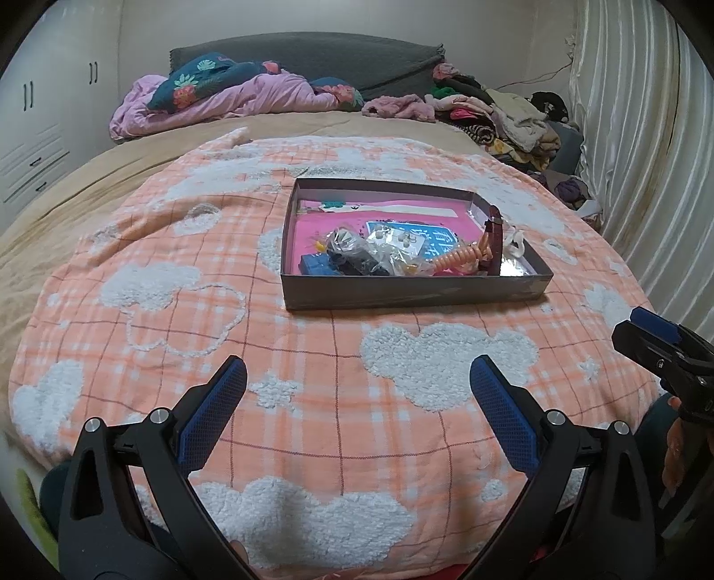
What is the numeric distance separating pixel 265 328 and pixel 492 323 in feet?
0.74

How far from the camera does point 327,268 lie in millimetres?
249

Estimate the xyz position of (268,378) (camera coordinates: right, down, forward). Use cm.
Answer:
(-6.6, 7.2, 19.3)

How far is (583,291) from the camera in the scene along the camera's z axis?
30.9 centimetres

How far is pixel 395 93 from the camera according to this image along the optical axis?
5.522ft

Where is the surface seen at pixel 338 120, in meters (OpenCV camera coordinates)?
(-0.082, -0.742, 1.086)

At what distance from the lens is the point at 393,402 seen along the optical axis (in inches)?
7.61

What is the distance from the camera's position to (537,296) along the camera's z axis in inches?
11.29

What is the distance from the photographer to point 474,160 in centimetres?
77.9

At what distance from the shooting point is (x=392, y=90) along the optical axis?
5.480 feet

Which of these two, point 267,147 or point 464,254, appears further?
point 267,147

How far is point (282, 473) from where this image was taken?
147 millimetres

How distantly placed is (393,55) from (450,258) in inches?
82.42

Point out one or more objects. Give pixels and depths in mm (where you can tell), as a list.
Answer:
- box [414,294]: 248 mm
- dark red strap [495,241]: 276 mm
- blue block [317,265]: 249 mm
- blanket [156,250]: 292 mm
- earring card [395,236]: 325 mm
- clear bag [345,243]

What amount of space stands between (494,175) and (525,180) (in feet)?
0.41

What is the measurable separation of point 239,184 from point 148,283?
0.26 m

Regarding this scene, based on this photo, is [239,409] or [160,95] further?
[160,95]

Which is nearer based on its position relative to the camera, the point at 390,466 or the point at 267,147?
the point at 390,466
